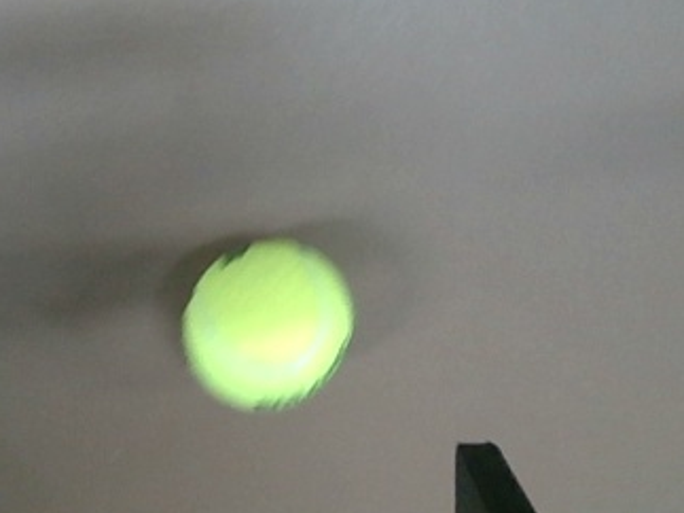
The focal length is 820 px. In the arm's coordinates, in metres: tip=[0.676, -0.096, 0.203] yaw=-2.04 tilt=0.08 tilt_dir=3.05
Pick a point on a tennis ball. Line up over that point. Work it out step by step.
Tennis ball: at (272, 308)
Going straight down, the gripper lands at: (226, 208)
Gap right in the image ≈ 0.017 m
Gap up in the image ≈ -0.027 m
Image right, in the arm's axes = (cos(yaw), sin(yaw)) = (cos(-2.04), sin(-2.04)) = (-0.452, -0.892)
Image up, in the arm's axes = (-sin(yaw), cos(yaw)) = (0.892, -0.452)
Move = gap right * image right + gap up * image up = 0.017 * (-0.452, -0.892) + (-0.027) * (0.892, -0.452) = (-0.032, -0.003) m
New position = tip + move = (0.676, -0.096) + (-0.032, -0.003) = (0.644, -0.099) m
Distance to move = sqrt((-0.032)^2 + (-0.003)^2) = 0.032 m
Lined up already (within 0.02 m)? 0.032 >= 0.02, so no
